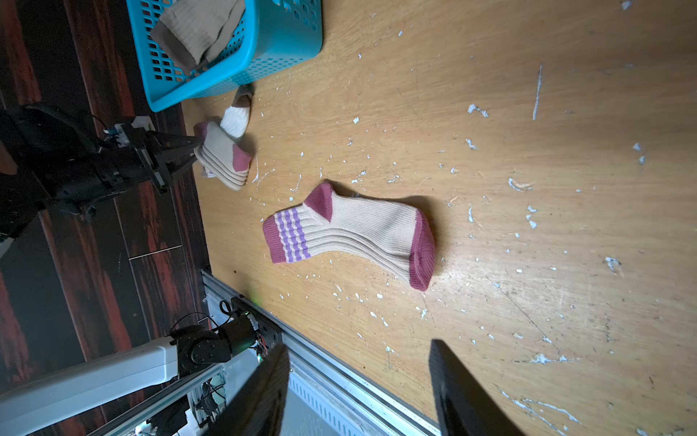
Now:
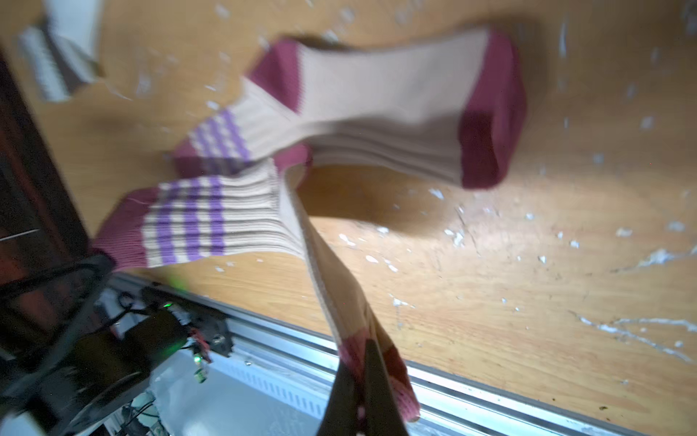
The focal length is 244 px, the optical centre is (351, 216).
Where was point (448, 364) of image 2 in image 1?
[421, 406]
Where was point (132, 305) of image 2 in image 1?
[226, 309]
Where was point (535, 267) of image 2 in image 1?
[469, 346]
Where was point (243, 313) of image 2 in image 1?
[291, 331]
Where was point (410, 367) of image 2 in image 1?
[396, 403]
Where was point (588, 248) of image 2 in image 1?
[499, 341]
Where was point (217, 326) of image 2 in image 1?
[275, 336]
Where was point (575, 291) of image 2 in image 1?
[495, 369]
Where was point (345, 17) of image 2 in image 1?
[362, 174]
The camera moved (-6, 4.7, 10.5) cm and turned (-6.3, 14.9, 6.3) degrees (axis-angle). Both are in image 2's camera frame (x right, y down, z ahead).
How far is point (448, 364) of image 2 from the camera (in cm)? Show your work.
Match in image 1: (421, 406)
Lens distortion: small, but non-square pixels can throw off triangulation
Depth by eye ≈ 20.7 cm
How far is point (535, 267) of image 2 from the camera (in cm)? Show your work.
Match in image 1: (469, 346)
Lens distortion: small, but non-square pixels can throw off triangulation
Depth by eye ≈ 15.5 cm
